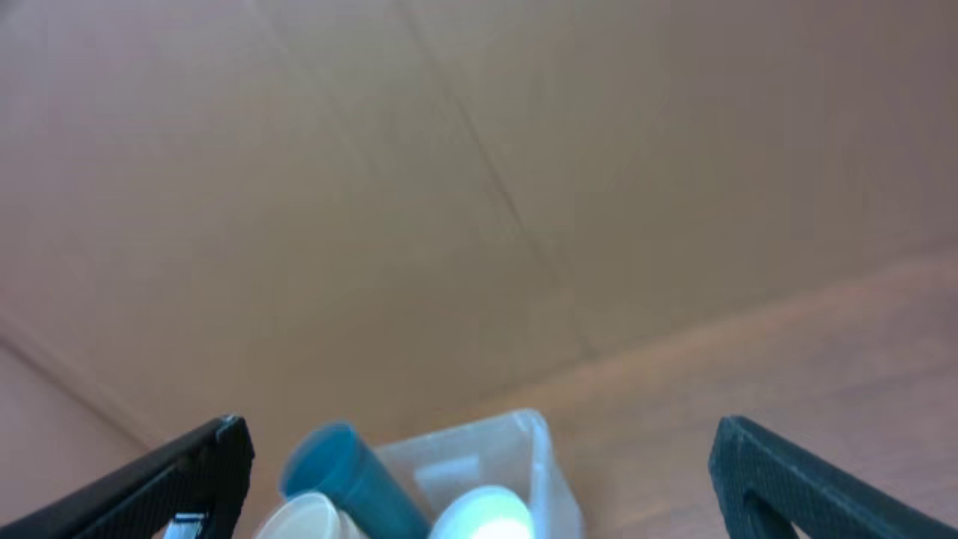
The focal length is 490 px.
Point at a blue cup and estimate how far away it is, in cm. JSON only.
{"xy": [331, 446], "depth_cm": 51.8}
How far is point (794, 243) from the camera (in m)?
0.600
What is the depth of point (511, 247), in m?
0.641
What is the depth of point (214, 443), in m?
0.083
